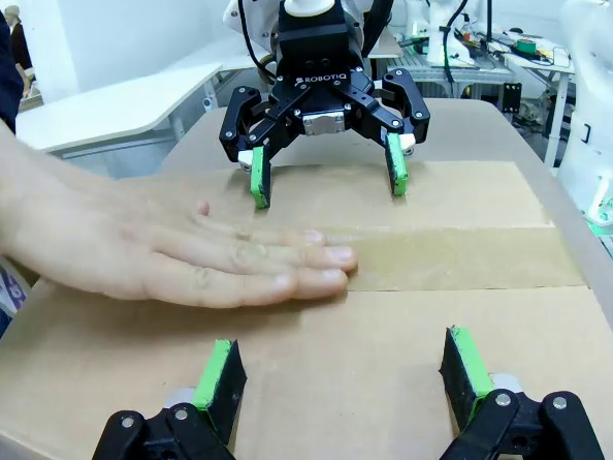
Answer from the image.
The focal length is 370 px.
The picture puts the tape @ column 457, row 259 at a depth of 7.6 in.
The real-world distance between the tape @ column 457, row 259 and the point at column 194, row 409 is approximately 6.0 in.
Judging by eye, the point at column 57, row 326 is 7.1 in from the camera.
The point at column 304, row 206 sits 9.8 in from the camera.
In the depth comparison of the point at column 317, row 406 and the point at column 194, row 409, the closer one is the point at column 194, row 409.
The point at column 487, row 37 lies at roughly 62.5 in from the camera.
